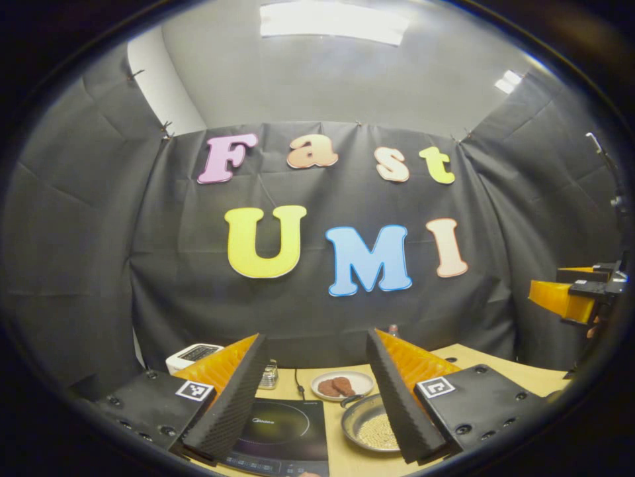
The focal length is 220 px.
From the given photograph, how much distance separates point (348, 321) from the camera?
797 mm

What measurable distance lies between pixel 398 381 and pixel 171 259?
3.298 feet

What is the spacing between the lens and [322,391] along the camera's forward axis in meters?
0.524

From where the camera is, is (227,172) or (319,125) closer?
(227,172)

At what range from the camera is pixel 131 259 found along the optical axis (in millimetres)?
740

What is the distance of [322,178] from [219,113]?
7.787 feet

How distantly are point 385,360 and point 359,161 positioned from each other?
1.112 m

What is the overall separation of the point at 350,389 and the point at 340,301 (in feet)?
1.317

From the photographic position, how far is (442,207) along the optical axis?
98.5 cm

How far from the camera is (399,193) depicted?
994 millimetres

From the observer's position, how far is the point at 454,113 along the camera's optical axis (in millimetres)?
1763

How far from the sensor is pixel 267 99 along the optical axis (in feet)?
6.607

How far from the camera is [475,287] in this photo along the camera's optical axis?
2.726ft

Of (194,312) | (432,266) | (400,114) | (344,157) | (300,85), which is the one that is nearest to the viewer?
(194,312)

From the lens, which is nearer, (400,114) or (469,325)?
(469,325)

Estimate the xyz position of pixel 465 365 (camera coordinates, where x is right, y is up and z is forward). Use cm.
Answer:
(57.7, -54.6, 51.1)

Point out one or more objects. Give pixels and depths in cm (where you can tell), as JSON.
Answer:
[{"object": "white toaster", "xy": [193, 355], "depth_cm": 47.6}, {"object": "white plate", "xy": [342, 384], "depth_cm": 55.0}, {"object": "black induction cooktop", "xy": [282, 430]}, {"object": "pot", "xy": [368, 430]}]

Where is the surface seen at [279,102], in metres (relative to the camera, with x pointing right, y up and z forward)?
(-0.457, 1.921, 2.084)
